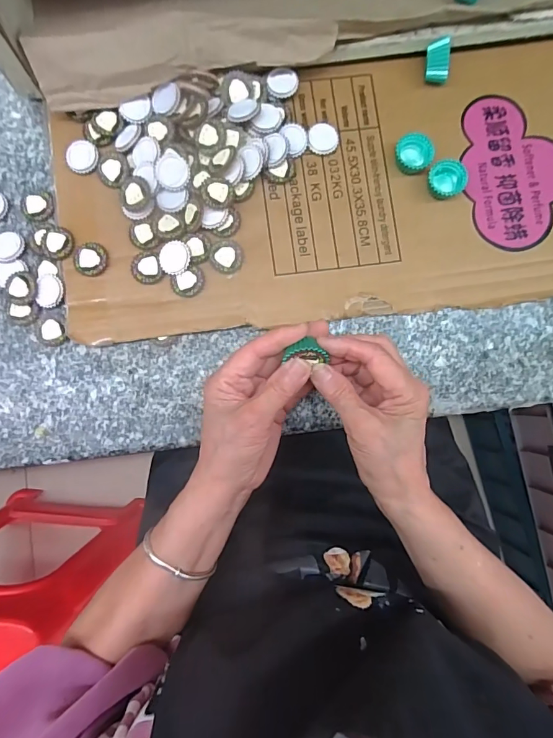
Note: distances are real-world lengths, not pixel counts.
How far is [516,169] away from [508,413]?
692 mm

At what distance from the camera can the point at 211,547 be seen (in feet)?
1.048

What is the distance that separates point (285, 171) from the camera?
0.361m

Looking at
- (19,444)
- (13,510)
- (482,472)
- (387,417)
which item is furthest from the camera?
(482,472)

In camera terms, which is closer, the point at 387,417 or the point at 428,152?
the point at 387,417

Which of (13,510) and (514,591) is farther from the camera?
(13,510)

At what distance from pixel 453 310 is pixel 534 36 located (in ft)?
0.845

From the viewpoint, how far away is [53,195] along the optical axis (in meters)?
0.363

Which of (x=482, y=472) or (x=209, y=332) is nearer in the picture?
(x=209, y=332)

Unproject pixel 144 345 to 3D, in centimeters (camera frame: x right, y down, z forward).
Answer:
(-11.5, -2.0, 36.1)

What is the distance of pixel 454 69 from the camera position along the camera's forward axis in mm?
380

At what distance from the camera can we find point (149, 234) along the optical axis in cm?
35.3

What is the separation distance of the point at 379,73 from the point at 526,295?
0.788 ft

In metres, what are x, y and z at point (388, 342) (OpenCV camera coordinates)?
(0.083, -0.020, 0.308)

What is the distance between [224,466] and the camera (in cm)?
29.1

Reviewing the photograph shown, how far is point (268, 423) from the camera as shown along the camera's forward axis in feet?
0.948

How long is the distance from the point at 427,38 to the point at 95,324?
0.380 meters

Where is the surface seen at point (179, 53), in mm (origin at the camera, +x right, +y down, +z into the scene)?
(-78, -254, 335)

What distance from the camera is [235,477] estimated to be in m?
0.294

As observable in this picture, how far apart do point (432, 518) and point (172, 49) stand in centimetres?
41.0

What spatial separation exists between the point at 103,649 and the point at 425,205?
0.435m

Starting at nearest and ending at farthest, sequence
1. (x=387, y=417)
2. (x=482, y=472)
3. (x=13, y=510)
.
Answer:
(x=387, y=417) < (x=13, y=510) < (x=482, y=472)

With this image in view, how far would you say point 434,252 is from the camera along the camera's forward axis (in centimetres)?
36.9
